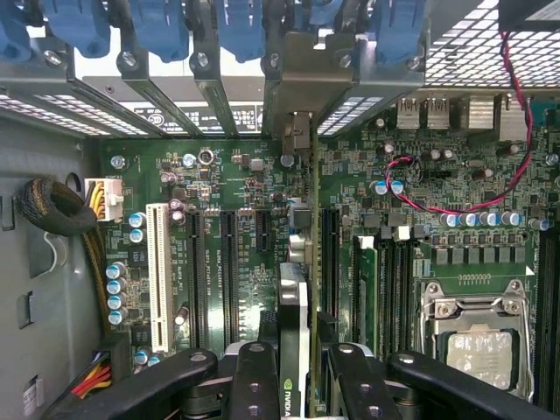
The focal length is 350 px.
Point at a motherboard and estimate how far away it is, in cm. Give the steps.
Position in the image: (444, 286)
Edge pixels: (108, 248), (553, 258)
Size in pixels = √((553 − 108)² + (258 − 248)²) = 445 px
Real size ≈ 28.2 cm
Depth = focal length × real size / size in pixels = 350 × 28.2 / 445 = 22.2 cm
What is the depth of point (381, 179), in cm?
21.3
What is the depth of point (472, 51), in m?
0.122
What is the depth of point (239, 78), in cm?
10.2
